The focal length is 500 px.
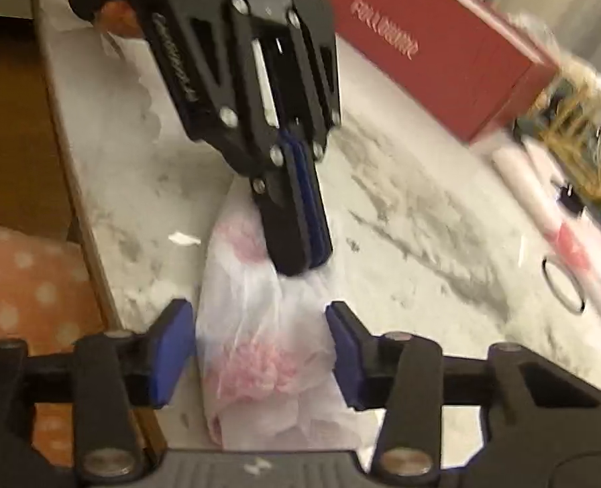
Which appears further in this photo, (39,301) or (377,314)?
(39,301)

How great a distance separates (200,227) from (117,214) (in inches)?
1.39

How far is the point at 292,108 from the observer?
8.28 inches

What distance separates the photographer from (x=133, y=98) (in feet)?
0.774

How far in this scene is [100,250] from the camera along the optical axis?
0.558ft

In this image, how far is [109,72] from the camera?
241 millimetres

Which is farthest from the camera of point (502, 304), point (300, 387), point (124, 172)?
point (502, 304)

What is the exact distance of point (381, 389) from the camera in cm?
10.1

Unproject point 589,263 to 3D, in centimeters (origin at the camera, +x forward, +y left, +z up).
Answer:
(38.2, -25.0, -2.1)

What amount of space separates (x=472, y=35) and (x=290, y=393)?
381 mm

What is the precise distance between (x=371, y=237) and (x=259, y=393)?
13.5 cm

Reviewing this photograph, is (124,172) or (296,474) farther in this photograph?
(124,172)

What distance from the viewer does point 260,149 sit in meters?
0.173

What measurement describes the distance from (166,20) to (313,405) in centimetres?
13.5

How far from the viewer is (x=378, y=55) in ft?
1.510

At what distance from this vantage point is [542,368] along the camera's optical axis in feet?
0.285

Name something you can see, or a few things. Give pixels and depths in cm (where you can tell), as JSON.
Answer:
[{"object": "red box", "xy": [441, 59], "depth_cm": 42.9}, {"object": "bag", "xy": [266, 348]}]

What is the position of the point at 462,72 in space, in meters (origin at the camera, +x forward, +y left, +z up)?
(0.422, -0.150, 0.153)
